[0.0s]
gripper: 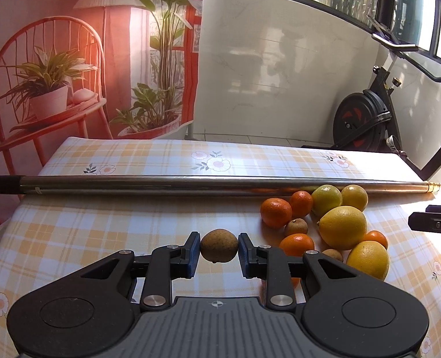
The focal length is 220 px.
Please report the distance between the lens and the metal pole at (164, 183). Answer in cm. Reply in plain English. 26.5 cm.
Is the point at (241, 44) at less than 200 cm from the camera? yes
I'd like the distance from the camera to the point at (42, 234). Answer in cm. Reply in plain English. Roughly 19.5 cm from the viewpoint.
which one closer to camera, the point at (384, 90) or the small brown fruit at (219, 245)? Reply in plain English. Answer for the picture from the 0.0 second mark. The small brown fruit at (219, 245).
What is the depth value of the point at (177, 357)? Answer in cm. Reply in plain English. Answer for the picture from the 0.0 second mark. About 3.7 cm from the camera.
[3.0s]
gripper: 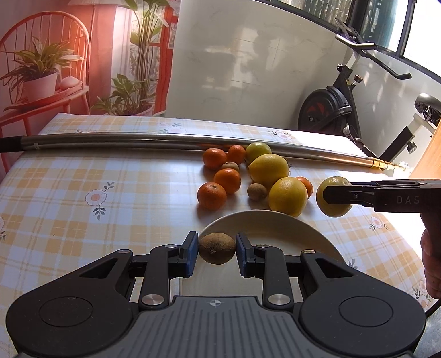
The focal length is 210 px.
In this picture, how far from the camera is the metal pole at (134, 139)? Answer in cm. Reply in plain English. Close to 33.9 cm.
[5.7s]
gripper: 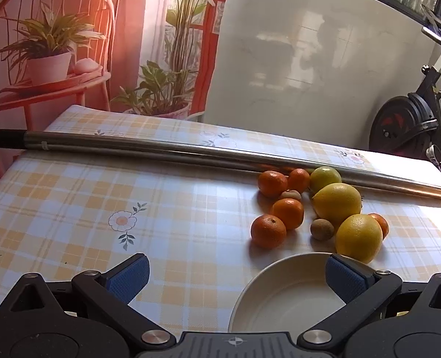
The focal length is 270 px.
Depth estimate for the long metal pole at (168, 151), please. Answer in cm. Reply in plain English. Close to 37.0 cm.
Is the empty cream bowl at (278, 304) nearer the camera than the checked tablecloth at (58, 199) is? yes
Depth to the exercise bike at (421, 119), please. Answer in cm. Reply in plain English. Roughly 100.2 cm from the viewpoint.
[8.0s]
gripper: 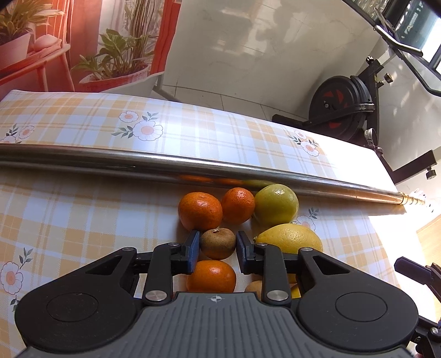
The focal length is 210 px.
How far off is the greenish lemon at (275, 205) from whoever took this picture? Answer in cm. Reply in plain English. The camera is 18.5 cm from the greenish lemon at (275, 205).
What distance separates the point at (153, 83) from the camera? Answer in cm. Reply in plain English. 93.4 cm from the camera.
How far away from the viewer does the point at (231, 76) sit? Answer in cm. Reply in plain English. Looks like 117.6 cm.
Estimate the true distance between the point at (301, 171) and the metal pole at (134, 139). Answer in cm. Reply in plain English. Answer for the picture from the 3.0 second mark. Straight line: 31.8 cm.
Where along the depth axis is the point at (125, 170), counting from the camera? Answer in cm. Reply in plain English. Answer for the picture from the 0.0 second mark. Maybe 31.1 cm.
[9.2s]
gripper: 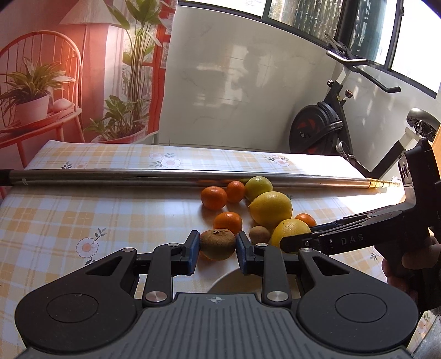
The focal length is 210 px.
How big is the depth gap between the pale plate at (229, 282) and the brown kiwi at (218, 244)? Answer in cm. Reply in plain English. 6.3 cm, approximately.
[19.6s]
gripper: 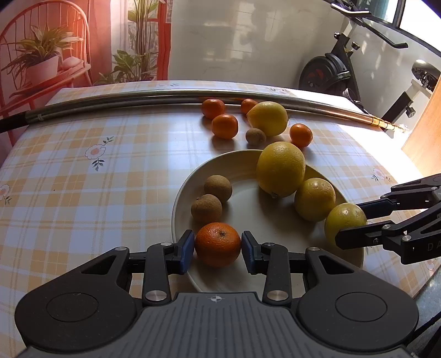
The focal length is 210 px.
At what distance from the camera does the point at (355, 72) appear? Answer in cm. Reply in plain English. I'd estimate 103.3 cm.
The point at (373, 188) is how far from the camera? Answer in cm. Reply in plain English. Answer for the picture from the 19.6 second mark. Around 27.2 cm.
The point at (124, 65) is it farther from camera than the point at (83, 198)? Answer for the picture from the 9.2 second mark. yes
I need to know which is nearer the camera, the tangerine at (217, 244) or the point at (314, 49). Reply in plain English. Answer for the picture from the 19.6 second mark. It's the tangerine at (217, 244).
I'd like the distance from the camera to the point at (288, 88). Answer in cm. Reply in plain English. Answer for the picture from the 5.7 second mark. About 140.7 cm.
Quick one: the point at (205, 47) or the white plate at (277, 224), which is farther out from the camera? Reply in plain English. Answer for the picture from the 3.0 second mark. That would be the point at (205, 47).
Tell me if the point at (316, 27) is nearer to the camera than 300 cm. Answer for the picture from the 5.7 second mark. yes
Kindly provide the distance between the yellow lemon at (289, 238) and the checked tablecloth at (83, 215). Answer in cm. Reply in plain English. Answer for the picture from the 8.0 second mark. Close to 18.1 cm.
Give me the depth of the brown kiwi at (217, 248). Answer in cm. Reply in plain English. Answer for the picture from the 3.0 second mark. 12.9 cm or so.
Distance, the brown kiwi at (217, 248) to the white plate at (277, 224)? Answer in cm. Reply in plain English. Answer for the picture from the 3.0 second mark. Looks like 15.0 cm.
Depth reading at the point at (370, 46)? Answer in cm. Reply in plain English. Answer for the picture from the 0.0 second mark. Approximately 103.2 cm.
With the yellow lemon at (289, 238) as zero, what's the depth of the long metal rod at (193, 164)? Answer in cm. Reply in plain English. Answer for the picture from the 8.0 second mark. Estimated 4.1 cm.
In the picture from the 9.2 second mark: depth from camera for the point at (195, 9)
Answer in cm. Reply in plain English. 90.1 cm from the camera.
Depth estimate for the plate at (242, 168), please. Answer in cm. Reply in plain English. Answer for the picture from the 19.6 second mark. I'd say 23.5 cm.
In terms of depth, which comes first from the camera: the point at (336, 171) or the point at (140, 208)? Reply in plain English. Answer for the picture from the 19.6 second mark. Looks like the point at (140, 208).
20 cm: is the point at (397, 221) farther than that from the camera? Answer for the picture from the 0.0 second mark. yes
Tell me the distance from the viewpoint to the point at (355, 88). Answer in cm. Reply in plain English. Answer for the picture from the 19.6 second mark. Around 86.9 cm.
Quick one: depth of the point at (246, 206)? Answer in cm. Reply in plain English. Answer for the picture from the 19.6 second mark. 21.4 cm or so.
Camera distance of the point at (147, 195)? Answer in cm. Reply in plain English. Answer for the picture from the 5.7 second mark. Estimated at 32.3 cm.
